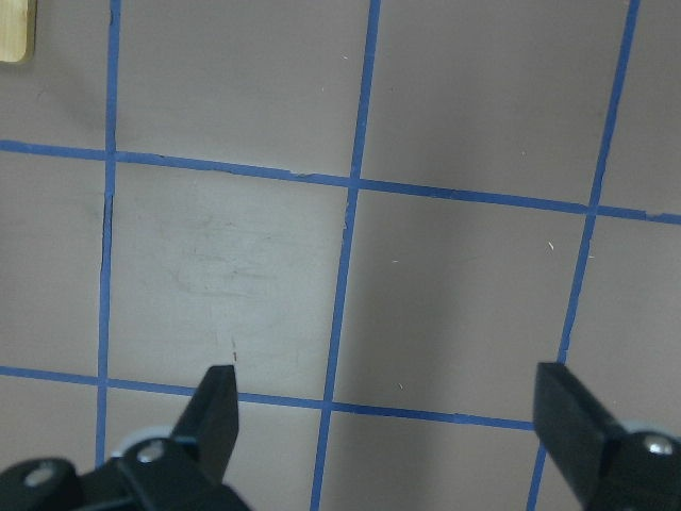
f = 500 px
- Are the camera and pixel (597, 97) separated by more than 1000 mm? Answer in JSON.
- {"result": false}
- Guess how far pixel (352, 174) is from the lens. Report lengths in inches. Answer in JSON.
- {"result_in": 19.2}
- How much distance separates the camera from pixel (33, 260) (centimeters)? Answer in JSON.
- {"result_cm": 50.1}
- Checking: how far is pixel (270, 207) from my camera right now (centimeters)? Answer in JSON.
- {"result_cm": 49.3}
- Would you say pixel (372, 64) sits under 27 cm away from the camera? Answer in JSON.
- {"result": false}
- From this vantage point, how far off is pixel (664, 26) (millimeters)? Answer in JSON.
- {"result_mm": 465}
